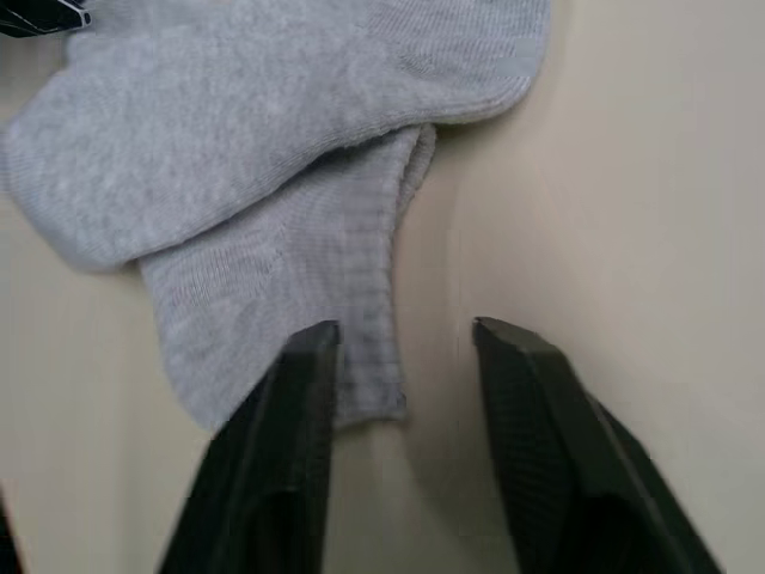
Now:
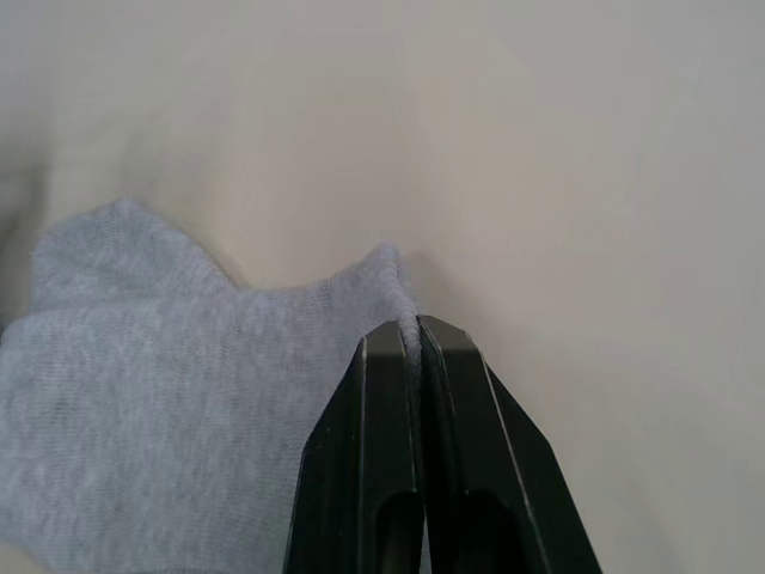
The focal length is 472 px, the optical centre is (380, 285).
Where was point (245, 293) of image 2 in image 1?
[240, 0]
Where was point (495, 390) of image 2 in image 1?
on the gripper
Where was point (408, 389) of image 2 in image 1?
on the gripper
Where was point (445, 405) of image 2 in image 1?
on the gripper
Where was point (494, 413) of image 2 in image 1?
on the gripper
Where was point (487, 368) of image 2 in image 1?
on the gripper
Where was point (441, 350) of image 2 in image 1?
on the gripper
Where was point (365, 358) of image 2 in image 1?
on the gripper
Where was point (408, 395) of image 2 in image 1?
on the gripper
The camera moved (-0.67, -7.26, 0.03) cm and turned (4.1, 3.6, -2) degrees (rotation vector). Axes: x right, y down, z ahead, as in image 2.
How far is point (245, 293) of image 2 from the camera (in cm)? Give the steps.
In image 1: (240, 0)
Lens distortion: small
Without the rotation = (240, 0) rotated by (-4.1, -3.6, 2) degrees = (223, 34)
Parallax in y = 34 − 293 = -259 px
Pixels from centre = 34 − 285 = -251 px
Depth = (focal length × move down − pixels from centre × move ahead) ÷ parallax = (472 × (-7.26) − (-251) × 0.03) ÷ (-259) = (-3426.72 − (-7.53)) ÷ (-259) = -3419.19 ÷ (-259) = 13.2 cm
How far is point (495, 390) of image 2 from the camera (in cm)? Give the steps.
In image 1: it moves with the camera, so can't triangulate
Estimated depth ≈ 7.0 cm
